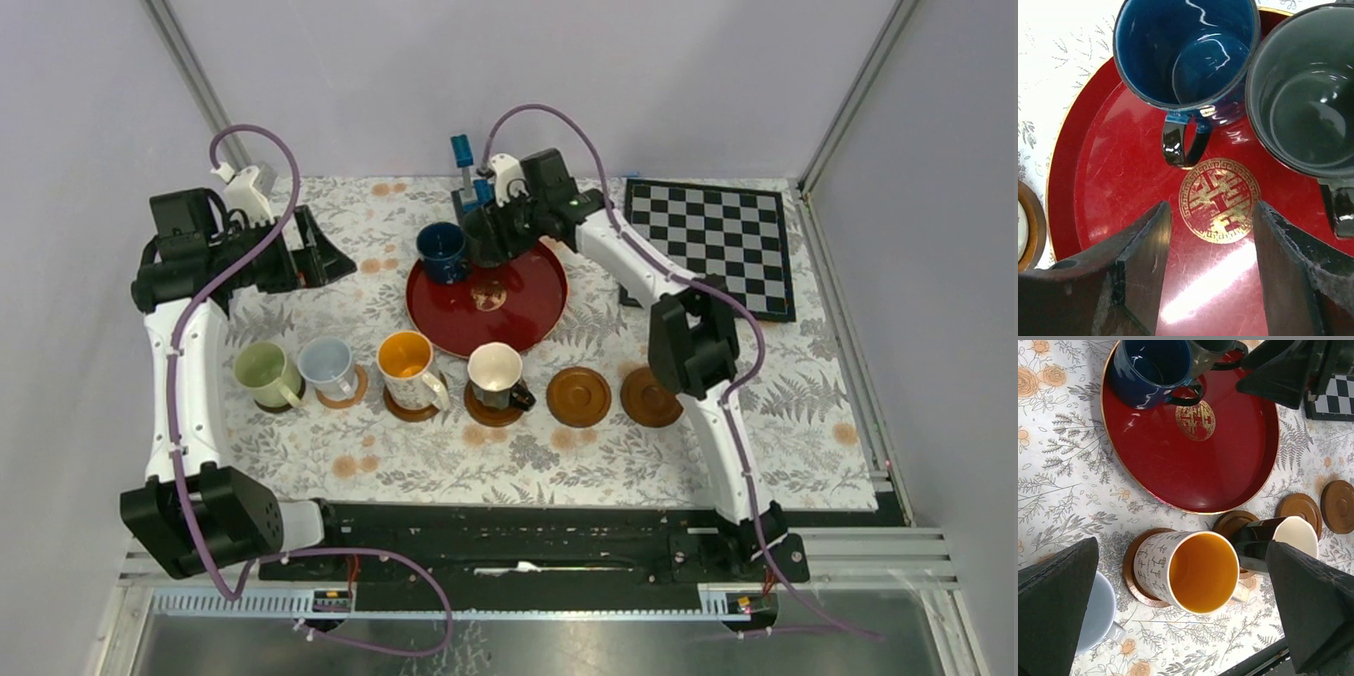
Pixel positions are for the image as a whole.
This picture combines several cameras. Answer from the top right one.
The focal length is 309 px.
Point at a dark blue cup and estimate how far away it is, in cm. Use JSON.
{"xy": [1186, 48], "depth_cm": 25.2}
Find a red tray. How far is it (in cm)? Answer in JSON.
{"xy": [1115, 179], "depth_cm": 27.8}
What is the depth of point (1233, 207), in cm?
25.3
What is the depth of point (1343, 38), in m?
0.175
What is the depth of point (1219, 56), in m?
0.252
